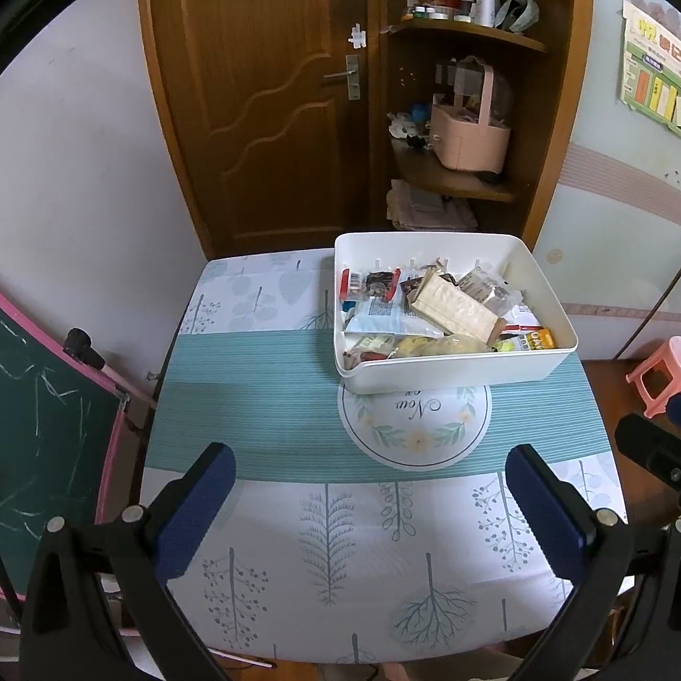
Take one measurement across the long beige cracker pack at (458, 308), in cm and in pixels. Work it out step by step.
True span ≈ 5.7 cm
Opposite edges: (443, 330), (469, 295)
Span in the image = √((469 − 443)² + (330 − 295)²) = 44 px
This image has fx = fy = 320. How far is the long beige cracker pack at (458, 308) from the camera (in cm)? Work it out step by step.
Depth = focal length × true span / span in the image = 320 × 5.7 / 44 = 41.5 cm
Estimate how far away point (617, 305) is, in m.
0.908
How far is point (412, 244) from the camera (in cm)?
49.3
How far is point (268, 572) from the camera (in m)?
0.285
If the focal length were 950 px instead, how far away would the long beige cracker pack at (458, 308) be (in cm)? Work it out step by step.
Depth = focal length × true span / span in the image = 950 × 5.7 / 44 = 123.1 cm
